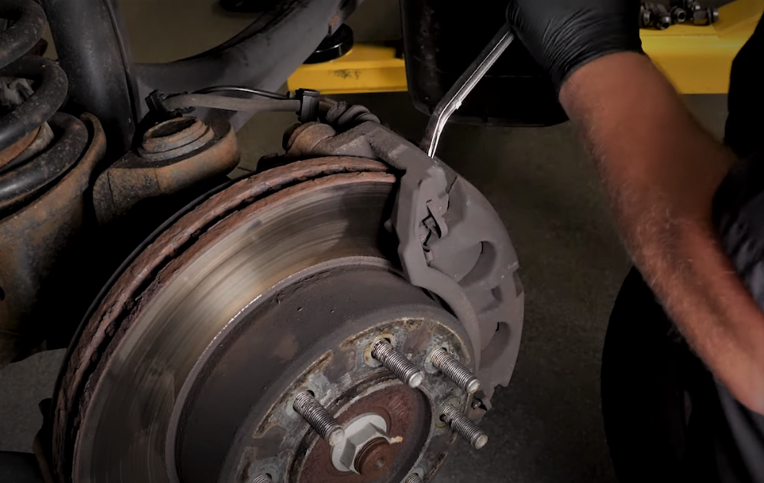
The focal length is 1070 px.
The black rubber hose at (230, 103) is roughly 1.0 cm across.
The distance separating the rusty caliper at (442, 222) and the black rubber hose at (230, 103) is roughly 20.3 cm.
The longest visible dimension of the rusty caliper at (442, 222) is 23.5 cm.
